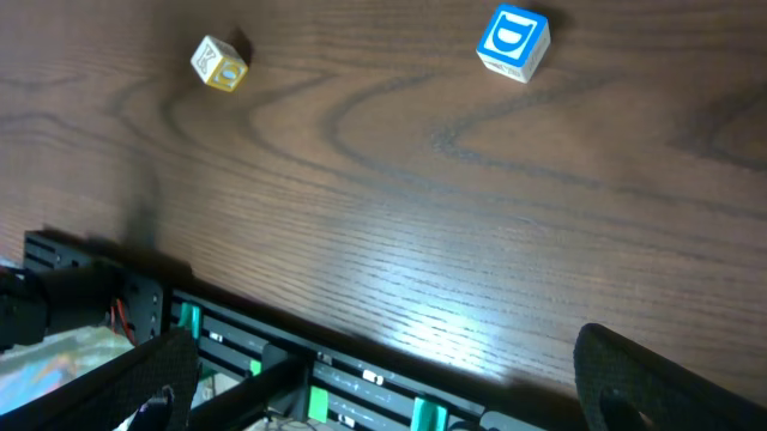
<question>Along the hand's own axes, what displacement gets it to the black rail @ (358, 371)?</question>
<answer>Left: 1.6 cm, down: 15.1 cm and forward: 13.7 cm.</answer>
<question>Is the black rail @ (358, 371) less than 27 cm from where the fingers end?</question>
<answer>Yes.</answer>
